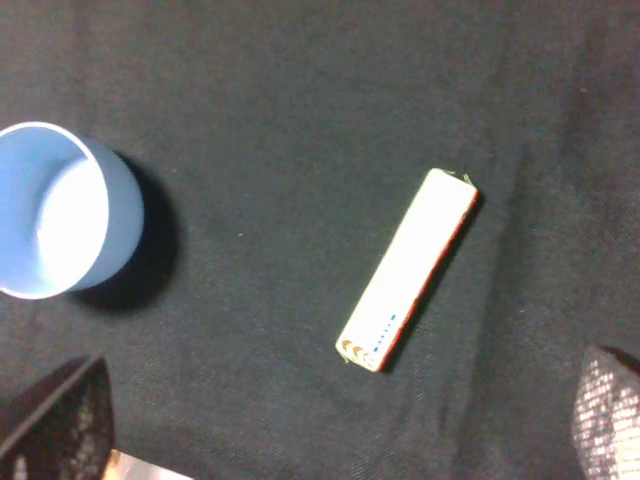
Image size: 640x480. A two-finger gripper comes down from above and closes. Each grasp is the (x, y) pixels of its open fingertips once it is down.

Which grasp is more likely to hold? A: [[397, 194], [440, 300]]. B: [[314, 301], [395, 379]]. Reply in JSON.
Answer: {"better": "A", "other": "off_balance"}

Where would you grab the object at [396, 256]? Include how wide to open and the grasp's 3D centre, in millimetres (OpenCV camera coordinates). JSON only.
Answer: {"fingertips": [[370, 250], [445, 292]], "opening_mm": 52, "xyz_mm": [53, 19, 377]}

